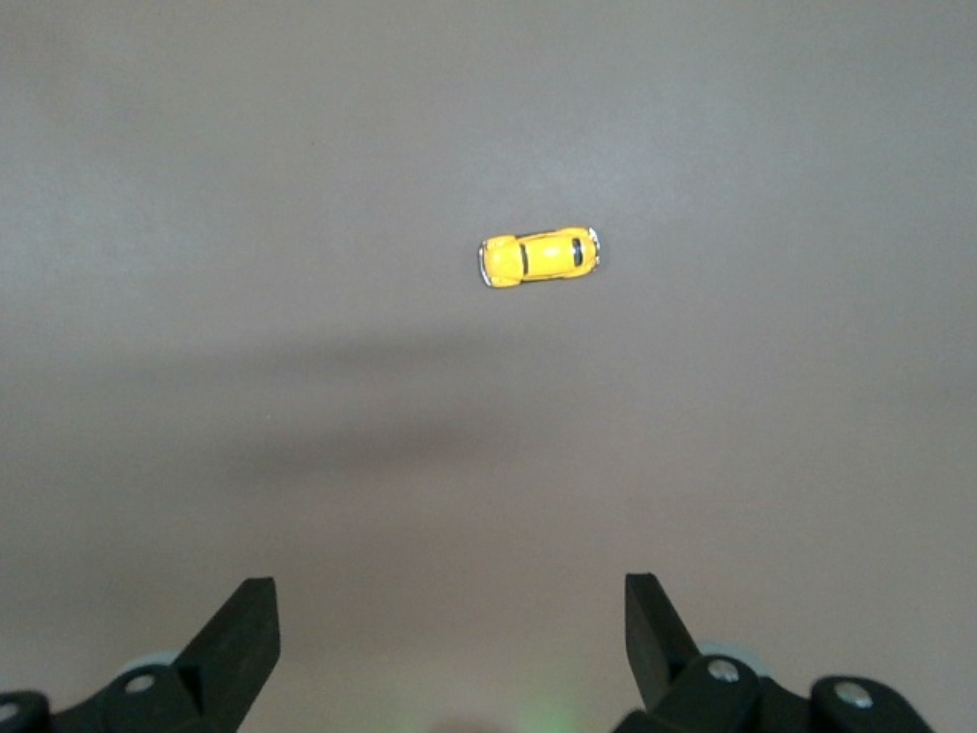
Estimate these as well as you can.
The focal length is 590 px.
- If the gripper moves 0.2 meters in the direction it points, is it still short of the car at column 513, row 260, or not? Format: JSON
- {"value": true}
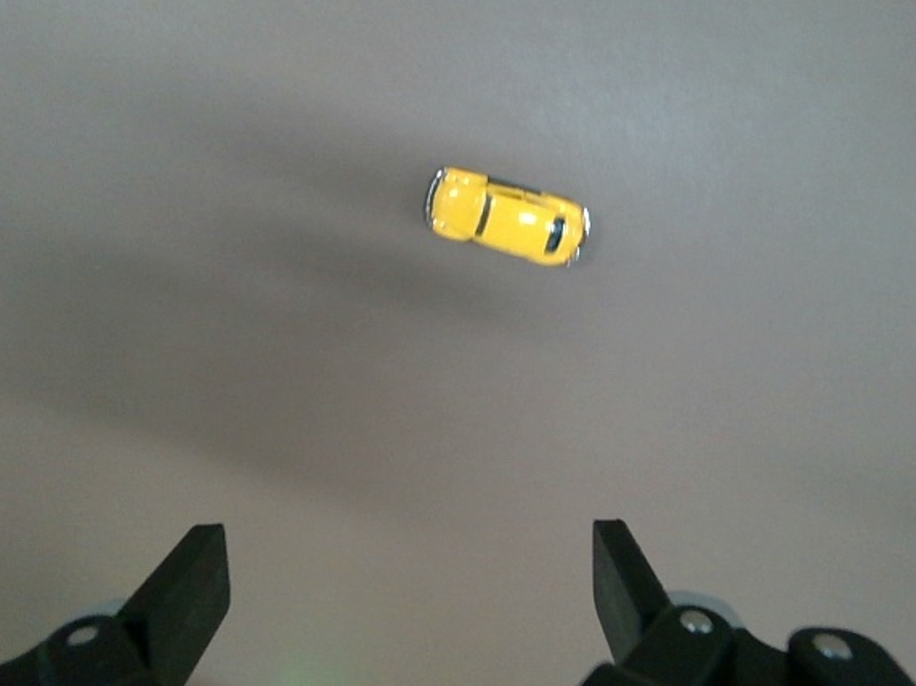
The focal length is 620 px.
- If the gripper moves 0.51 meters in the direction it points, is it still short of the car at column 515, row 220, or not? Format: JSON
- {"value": false}
